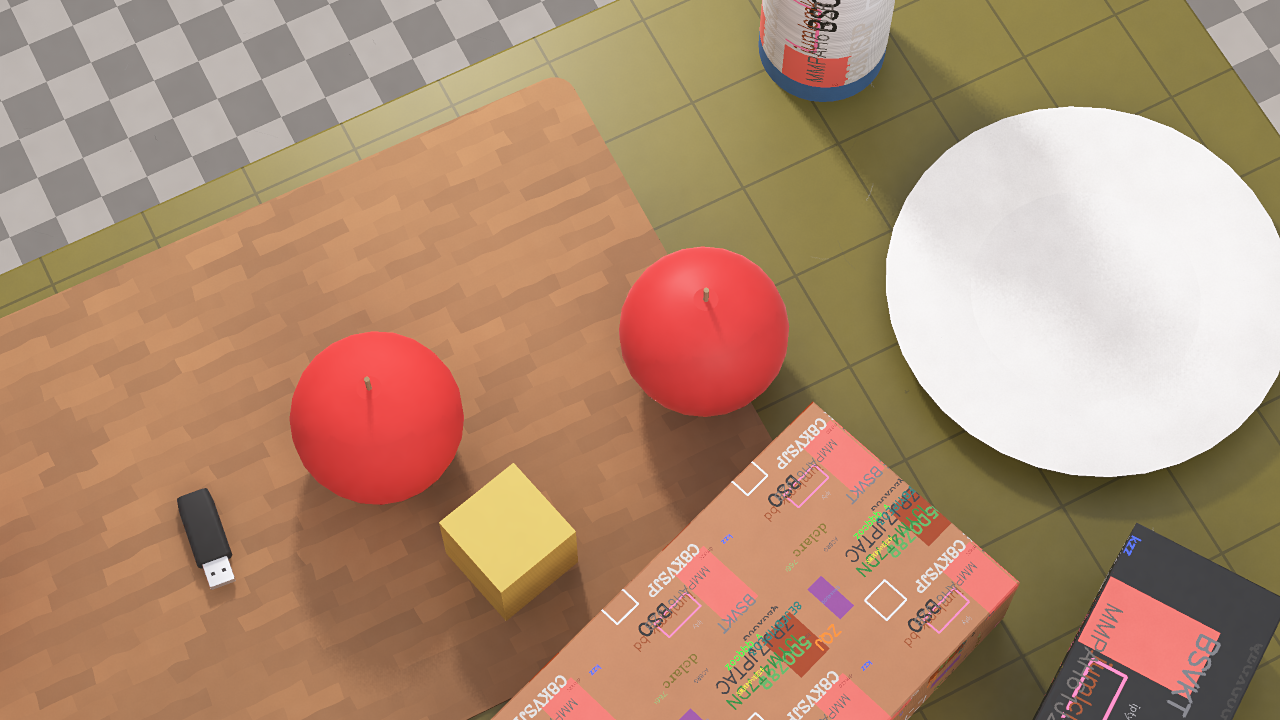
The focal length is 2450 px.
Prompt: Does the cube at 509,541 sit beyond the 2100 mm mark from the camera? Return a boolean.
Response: false

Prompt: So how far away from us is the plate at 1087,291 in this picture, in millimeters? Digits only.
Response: 1193

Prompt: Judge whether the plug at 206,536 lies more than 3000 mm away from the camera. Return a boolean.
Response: false

